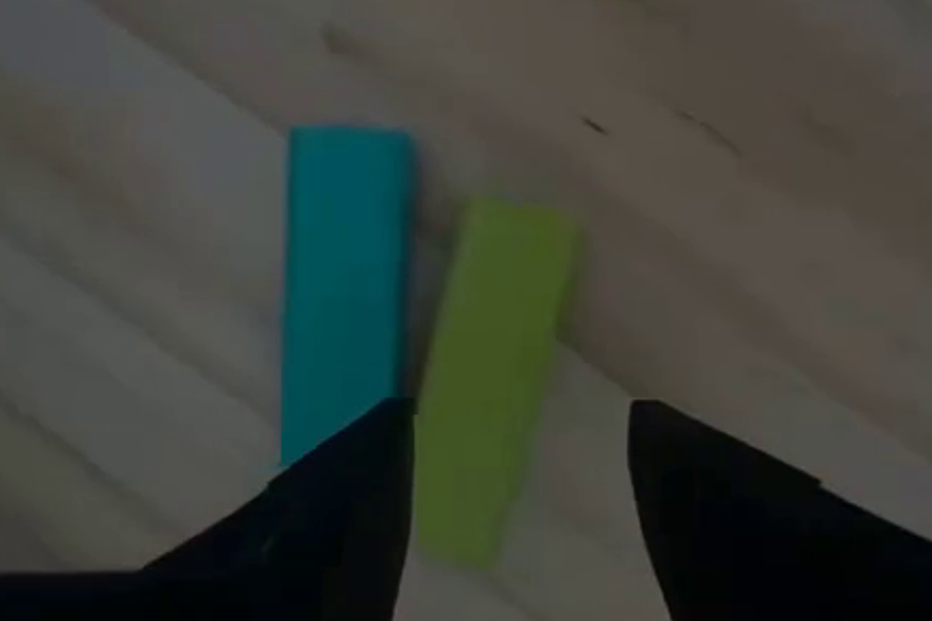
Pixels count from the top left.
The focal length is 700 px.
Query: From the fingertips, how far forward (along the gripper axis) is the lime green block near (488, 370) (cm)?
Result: 3.7cm.
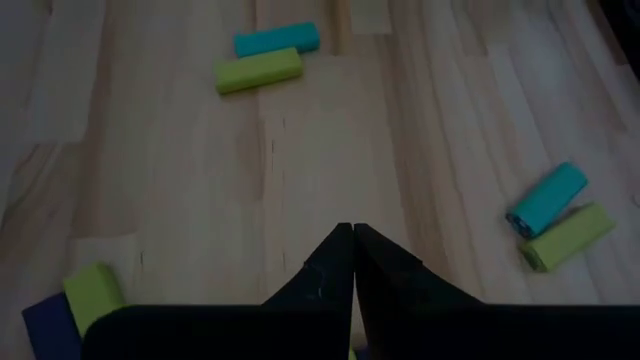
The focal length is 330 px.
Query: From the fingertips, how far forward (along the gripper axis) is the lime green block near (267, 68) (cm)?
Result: 20.0cm.
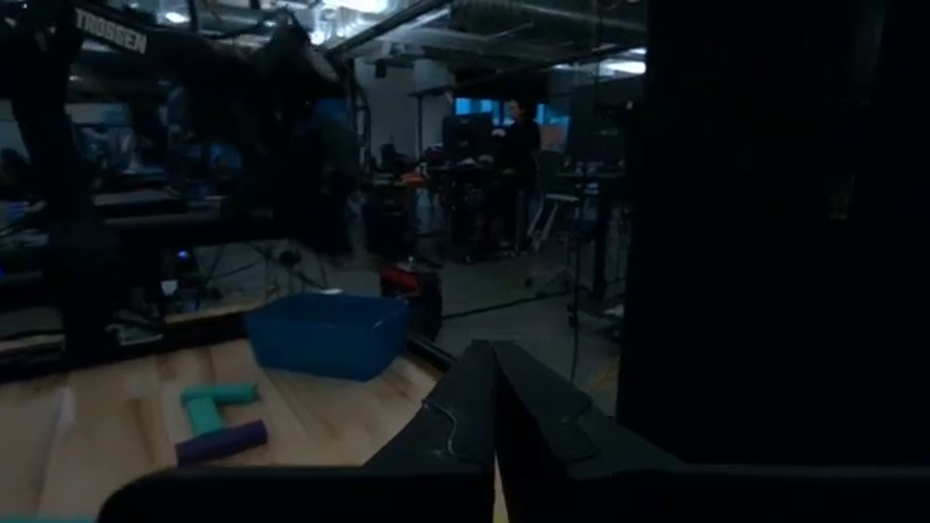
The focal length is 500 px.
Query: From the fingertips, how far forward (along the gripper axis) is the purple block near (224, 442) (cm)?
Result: 26.9cm.
